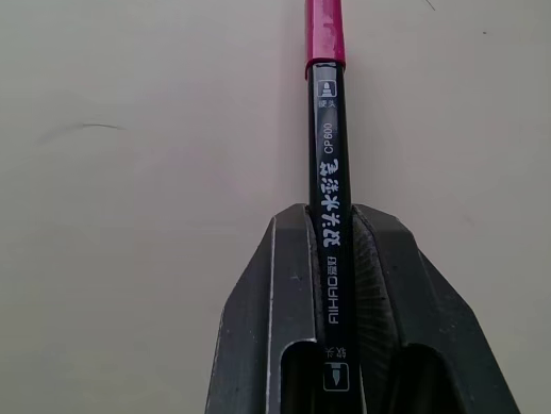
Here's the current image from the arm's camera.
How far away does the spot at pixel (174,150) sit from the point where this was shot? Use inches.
around 4.6 in

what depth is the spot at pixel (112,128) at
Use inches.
around 4.7 in

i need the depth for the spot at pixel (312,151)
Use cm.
around 10.2 cm

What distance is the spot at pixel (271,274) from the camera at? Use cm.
around 7.0 cm

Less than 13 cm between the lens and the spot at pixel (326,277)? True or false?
true

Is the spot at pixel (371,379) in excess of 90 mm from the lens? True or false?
false

